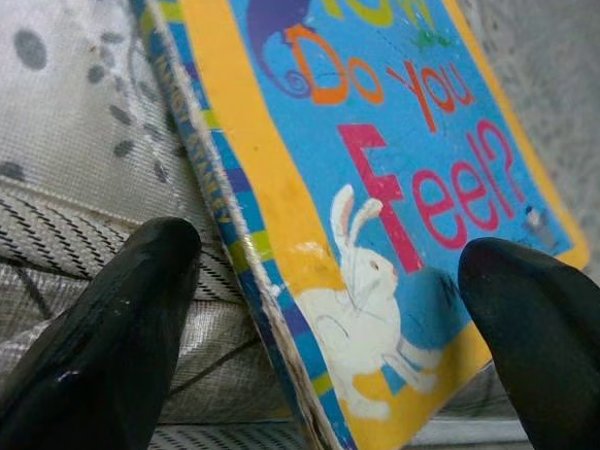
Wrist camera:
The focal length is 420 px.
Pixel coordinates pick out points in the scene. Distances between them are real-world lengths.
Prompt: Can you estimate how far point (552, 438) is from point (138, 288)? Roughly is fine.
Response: roughly 74 millimeters

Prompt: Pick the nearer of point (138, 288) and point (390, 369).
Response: point (138, 288)

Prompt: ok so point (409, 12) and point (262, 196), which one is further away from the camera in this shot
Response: point (409, 12)

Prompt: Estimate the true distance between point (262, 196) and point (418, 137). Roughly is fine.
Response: roughly 71 millimeters

